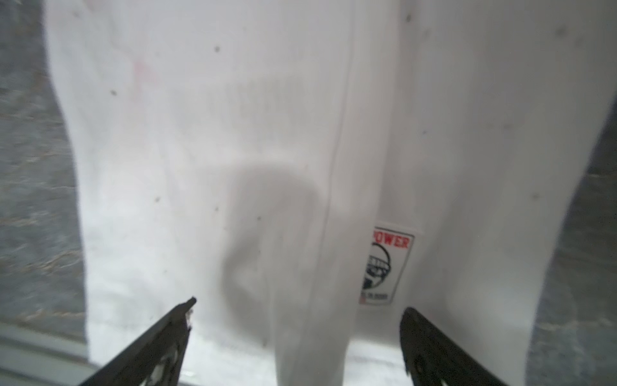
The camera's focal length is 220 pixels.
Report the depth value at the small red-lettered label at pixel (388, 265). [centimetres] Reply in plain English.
The small red-lettered label at pixel (388, 265) is at a depth of 10.1 centimetres.
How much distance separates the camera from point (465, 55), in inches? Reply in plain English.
Point (465, 55) sits 3.2 inches from the camera.
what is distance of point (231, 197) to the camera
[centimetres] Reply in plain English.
In camera coordinates, point (231, 197) has a depth of 10.1 centimetres.
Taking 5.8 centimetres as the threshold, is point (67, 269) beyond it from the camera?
Yes
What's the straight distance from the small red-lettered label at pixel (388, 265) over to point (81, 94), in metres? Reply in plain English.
The distance separating the small red-lettered label at pixel (388, 265) and point (81, 94) is roughly 0.163 metres.
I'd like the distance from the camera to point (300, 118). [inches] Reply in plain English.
Looking through the camera, point (300, 118) is about 3.5 inches away.
